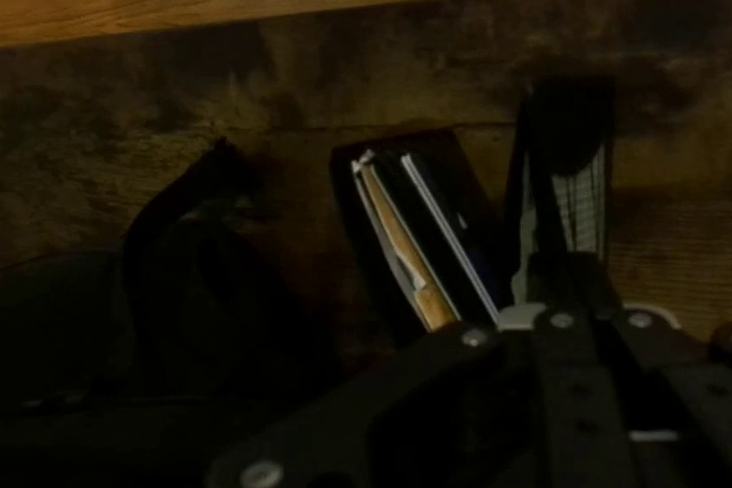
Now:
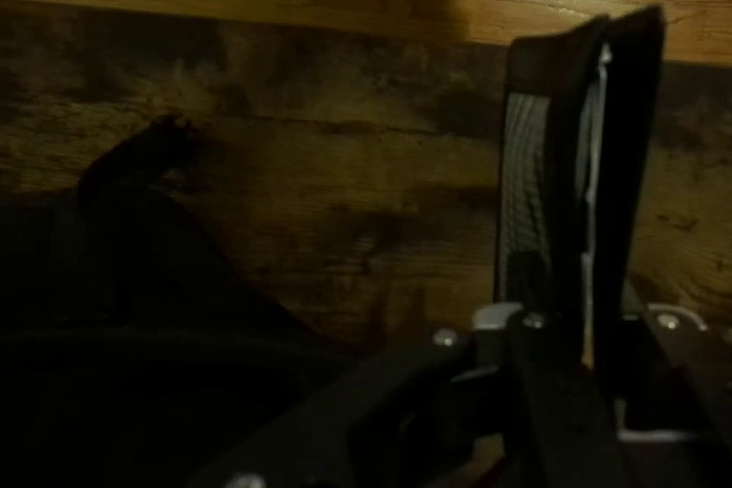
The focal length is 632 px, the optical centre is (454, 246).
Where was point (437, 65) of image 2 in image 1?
[506, 29]
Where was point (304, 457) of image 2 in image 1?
on the gripper
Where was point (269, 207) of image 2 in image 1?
[336, 234]
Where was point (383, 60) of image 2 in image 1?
[438, 34]
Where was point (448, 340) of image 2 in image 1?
on the gripper
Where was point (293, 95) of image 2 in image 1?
[343, 97]
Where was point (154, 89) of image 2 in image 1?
[214, 109]
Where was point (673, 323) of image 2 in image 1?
on the gripper
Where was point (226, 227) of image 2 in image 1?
[298, 258]
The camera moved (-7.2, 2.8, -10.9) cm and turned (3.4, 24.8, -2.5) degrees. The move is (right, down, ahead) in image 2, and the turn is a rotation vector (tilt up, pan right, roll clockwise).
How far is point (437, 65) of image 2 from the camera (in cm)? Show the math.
Match in image 1: (506, 29)
Lens distortion: small
Corrected for the turn = (506, 29) rotated by (-3.4, -24.8, 2.5) degrees = (234, 56)
Disparity in x = 234 - 437 = -203 px
Pixels from centre = 234 - 454 = -220 px
Depth = (focal length · move right - pixels from centre · move ahead) / disparity = (632 · (-7.2) - (-220) · (-10.9)) / (-203) = (-4550.4 - 2398) / (-203) = -6948.4 / (-203) = 34.2 cm
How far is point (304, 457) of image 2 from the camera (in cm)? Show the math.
Match in image 1: it moves with the camera, so can't triangulate
Depth ≈ 8.9 cm
